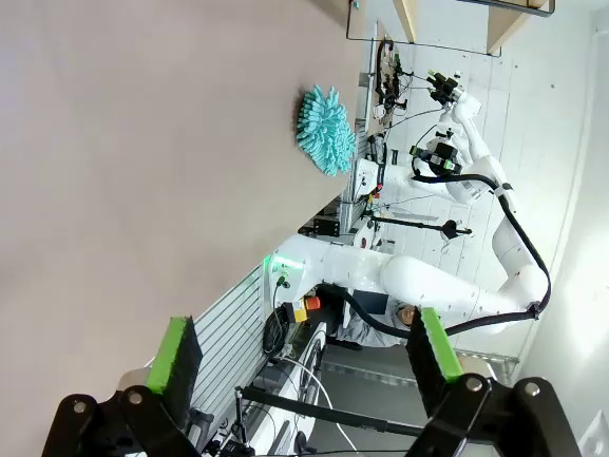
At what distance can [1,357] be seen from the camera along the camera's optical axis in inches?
6.93

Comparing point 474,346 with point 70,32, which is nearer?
point 70,32

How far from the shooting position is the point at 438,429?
0.263 ft

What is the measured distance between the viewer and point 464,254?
3.739 m

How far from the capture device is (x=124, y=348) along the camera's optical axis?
0.978 feet

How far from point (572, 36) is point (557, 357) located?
3242 mm

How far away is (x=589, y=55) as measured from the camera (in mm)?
2701

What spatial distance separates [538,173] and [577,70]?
113.5 centimetres

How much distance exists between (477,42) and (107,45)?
363.3 centimetres

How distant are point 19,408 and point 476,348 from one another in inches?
188.26

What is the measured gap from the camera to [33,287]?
20.1 cm

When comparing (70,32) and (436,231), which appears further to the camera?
(436,231)

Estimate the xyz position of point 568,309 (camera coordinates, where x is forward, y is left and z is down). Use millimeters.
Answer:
(3211, -2698, 837)

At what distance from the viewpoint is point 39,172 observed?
0.195 m

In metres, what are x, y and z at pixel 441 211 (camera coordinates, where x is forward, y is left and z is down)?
(3.616, -1.353, -0.165)

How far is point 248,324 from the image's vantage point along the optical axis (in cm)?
93.5

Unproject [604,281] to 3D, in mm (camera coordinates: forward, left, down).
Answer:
(2676, -2694, 481)

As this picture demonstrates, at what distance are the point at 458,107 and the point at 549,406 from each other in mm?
2027

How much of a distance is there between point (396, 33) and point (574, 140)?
2.041 metres

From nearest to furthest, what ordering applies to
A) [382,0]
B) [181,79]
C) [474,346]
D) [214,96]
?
[181,79] < [214,96] < [382,0] < [474,346]

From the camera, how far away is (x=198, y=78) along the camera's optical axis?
0.338 meters

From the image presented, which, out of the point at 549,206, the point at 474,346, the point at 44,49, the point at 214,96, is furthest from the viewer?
the point at 474,346

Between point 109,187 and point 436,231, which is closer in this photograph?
point 109,187
